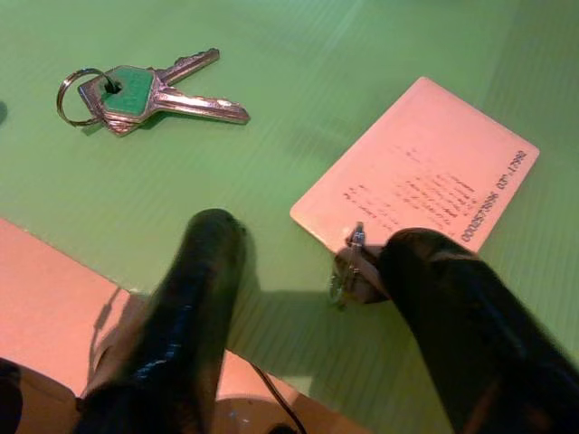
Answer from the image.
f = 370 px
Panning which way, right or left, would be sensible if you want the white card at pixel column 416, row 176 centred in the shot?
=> Right.
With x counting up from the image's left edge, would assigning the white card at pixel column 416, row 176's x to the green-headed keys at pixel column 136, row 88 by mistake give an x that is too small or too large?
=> Too large.
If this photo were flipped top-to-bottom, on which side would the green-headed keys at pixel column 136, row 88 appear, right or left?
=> Left.
